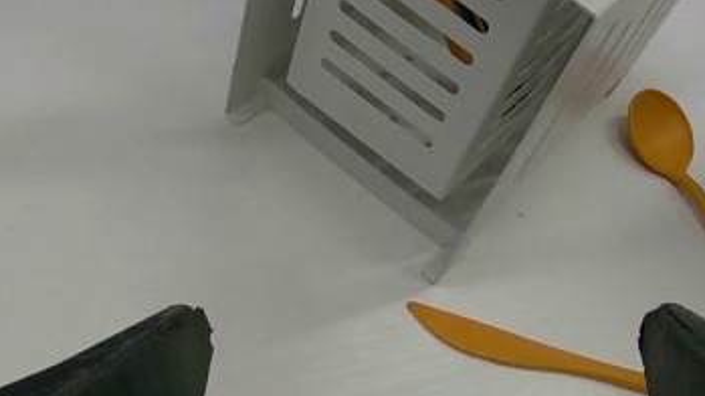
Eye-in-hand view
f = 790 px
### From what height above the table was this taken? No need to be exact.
234 mm

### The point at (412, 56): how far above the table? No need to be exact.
70 mm

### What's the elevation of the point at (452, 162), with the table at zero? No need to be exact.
46 mm

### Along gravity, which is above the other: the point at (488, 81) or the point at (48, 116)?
the point at (488, 81)

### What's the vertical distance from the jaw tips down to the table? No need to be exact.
113 mm

